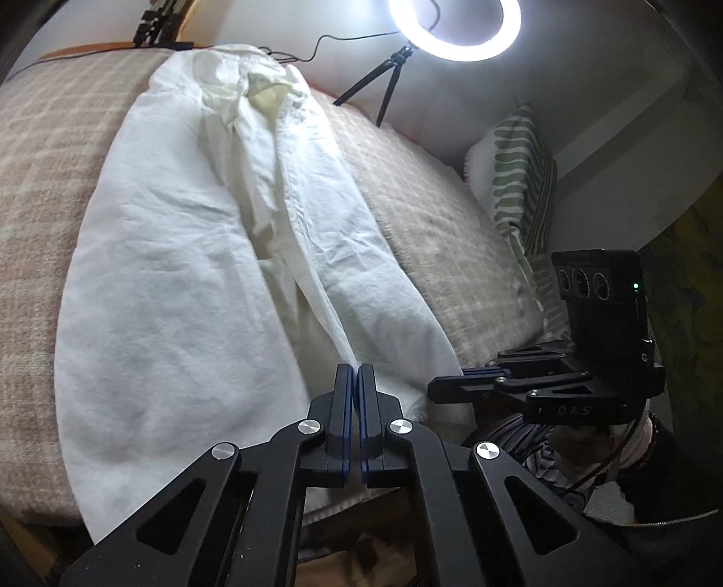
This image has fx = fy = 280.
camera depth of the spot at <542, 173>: 84 cm
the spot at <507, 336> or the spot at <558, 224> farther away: the spot at <558, 224>
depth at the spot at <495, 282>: 47 cm
